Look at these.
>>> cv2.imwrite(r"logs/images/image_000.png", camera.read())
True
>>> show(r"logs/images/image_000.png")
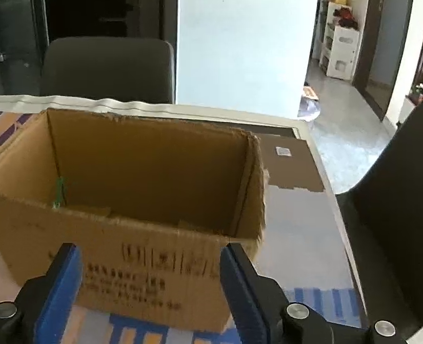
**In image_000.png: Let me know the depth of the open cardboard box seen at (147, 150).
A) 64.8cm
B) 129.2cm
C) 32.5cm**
C) 32.5cm

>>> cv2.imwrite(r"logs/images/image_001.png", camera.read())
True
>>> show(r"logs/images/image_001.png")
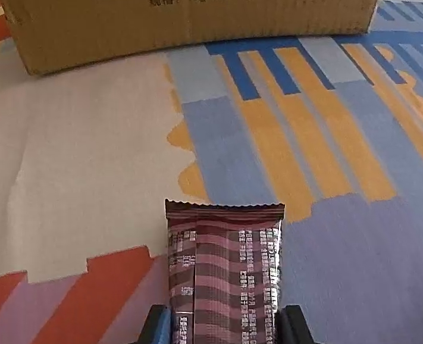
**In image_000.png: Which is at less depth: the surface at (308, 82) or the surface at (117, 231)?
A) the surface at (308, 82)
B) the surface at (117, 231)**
B) the surface at (117, 231)

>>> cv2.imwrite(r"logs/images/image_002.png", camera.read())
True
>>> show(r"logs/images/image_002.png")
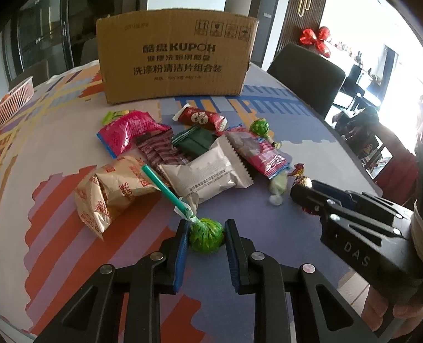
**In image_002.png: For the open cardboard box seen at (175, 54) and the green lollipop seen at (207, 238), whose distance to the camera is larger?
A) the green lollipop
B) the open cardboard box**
B) the open cardboard box

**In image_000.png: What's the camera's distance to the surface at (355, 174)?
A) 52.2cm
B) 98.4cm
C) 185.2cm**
C) 185.2cm

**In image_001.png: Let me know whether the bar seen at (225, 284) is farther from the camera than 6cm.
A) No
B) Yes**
B) Yes

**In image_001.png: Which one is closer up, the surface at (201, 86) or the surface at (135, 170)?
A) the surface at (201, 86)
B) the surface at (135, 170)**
B) the surface at (135, 170)

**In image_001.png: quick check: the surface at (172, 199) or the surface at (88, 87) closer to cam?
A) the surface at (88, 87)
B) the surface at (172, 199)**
B) the surface at (172, 199)

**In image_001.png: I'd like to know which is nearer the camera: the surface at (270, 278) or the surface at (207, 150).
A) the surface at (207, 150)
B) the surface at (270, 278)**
B) the surface at (270, 278)

